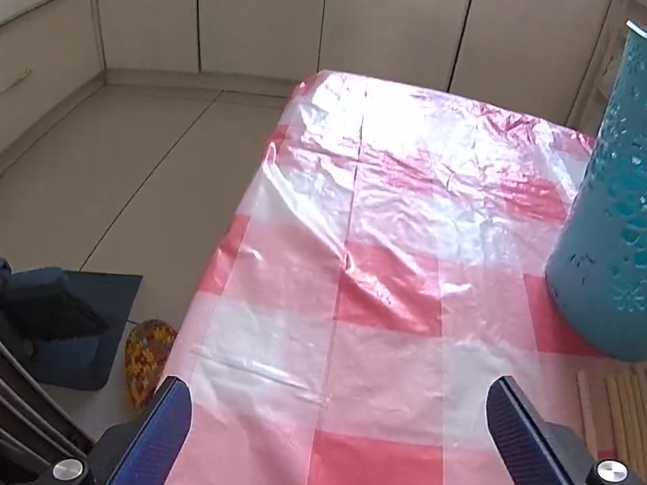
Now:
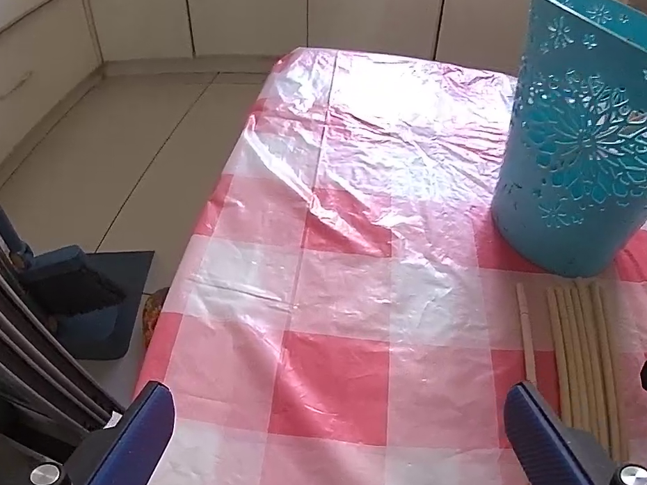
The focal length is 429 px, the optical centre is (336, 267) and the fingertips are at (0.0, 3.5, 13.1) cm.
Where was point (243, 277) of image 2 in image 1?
[262, 354]
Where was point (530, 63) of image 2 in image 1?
[625, 121]
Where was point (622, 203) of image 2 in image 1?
out of view
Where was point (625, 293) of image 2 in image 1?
out of view
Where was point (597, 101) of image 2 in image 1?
out of view
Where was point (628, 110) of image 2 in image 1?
out of view
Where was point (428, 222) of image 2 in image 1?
[481, 293]
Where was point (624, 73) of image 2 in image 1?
out of view
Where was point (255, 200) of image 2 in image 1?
[277, 252]
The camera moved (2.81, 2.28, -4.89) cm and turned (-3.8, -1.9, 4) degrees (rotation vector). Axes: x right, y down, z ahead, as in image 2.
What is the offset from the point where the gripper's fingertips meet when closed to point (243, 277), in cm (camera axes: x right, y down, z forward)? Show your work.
Match in image 1: (262, 354)
Lens distortion: small
Corrected for the turn = (262, 354) rotated by (3.8, 1.9, -4) degrees = (282, 329)
Parallax in y = 329 - 277 = 52 px
Pixels from centre = 329 - 267 = 62 px
Depth = (focal length * move down - pixels from centre * move ahead) / parallax = (429 * 2.28 - 62 * (-4.89)) / 52 = (978.12 - (-303.18)) / 52 = 1281.3 / 52 = 24.6 cm
Right of the camera = (x - centre x) * depth / focal length = (243 - 336) * 24.6 / 429 = -5.3 cm
Down from the camera = (y - centre y) * depth / focal length = (277 - 267) * 24.6 / 429 = 0.6 cm
From the fingertips = (right, down, depth) - fingertips = (-5.3, 0.6, 24.6) - (0.0, 3.5, 13.1) = (-5.3, -2.9, 11.5) cm
If I closed now, would that point be between the fingertips? no
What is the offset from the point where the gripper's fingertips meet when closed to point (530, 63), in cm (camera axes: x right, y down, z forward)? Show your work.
Match in image 1: (625, 121)
Lens distortion: too large to triangulate
Depth by eye ≈ 19.2 cm
Right of the camera ≈ 10.3 cm
Down from the camera ≈ -10.8 cm
From the fingertips = (right, down, depth) - fingertips = (10.3, -10.8, 19.2) - (0.0, 3.5, 13.1) = (10.3, -14.3, 6.1) cm
If I closed now, would that point be between the fingertips? no
